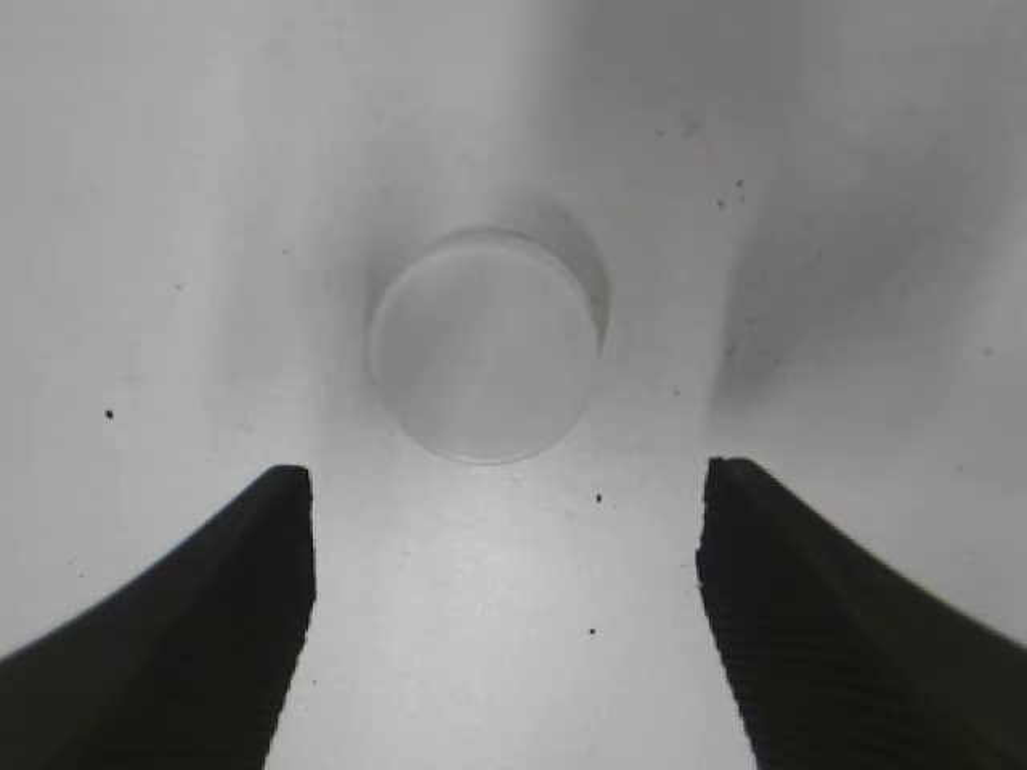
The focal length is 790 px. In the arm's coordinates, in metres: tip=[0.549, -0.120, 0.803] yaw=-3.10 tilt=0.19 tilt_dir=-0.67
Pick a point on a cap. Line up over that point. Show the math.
Cap: at (487, 345)
Going straight down, the gripper lands at: (523, 464)
Gap right in the picture ≈ -0.007 m
Gap up in the picture ≈ 0.020 m
Picture right, in the arm's axes = (cos(yaw), sin(yaw)) = (cos(-3.10), sin(-3.10)) = (-0.999, -0.042)
Picture up, in the arm's axes = (-sin(yaw), cos(yaw)) = (0.042, -0.999)
Move = gap right · picture right + gap up · picture up = -0.007 · (-0.999, -0.042) + 0.020 · (0.042, -0.999) = (0.008, -0.020) m
Target = tip + move = (0.549, -0.120) + (0.008, -0.020) = (0.557, -0.140) m
Length of the move = √(0.008² + (-0.020)²) = 0.022 m
Lined up to begin with (within 0.02 m)? 0.022 ≥ 0.02, so no
